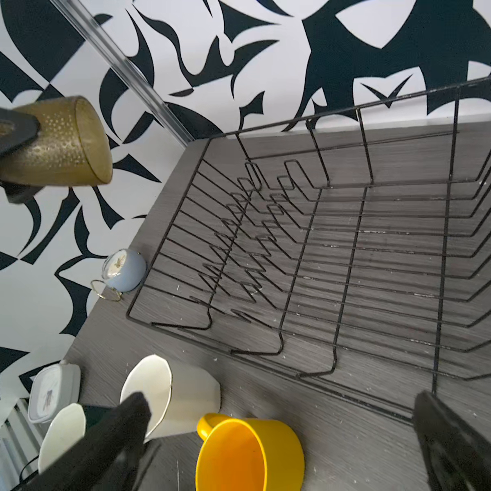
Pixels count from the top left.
If something struck the dish rack at [336, 266] on its right as seen in the photo, would the dish rack at [336, 266] move toward the edge or the middle of the frame?
Answer:
the middle
Would the test x < width / 2 evaluate to true for the dish rack at [336, 266]?
Answer:
no
